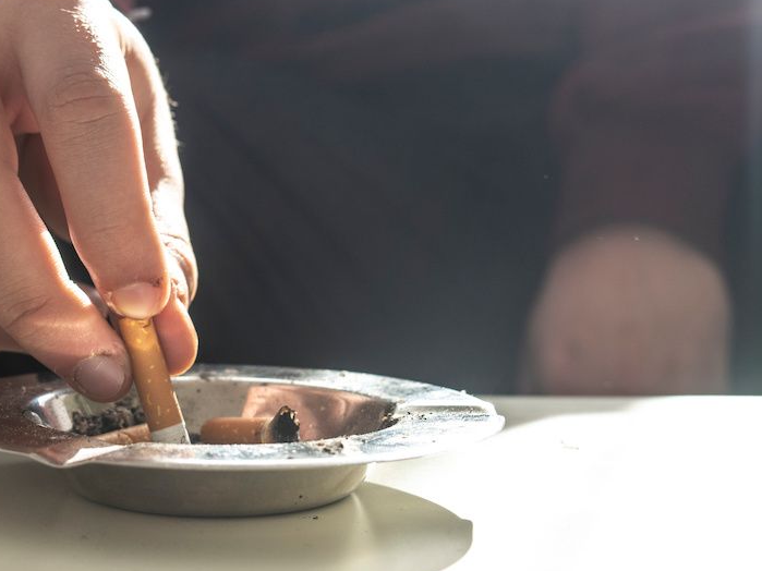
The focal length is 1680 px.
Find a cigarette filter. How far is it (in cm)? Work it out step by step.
Location: (153, 381)
Edges: (132, 319), (173, 442)
Size in the image = √((173 - 132)² + (442 - 319)²) = 130 px
Actual size ≈ 2.9 cm
Depth = focal length · actual size / size in the image = 1680 · 2.9 / 130 = 37.5 cm
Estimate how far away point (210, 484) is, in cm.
34.5
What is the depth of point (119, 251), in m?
0.377
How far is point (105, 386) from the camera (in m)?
0.377
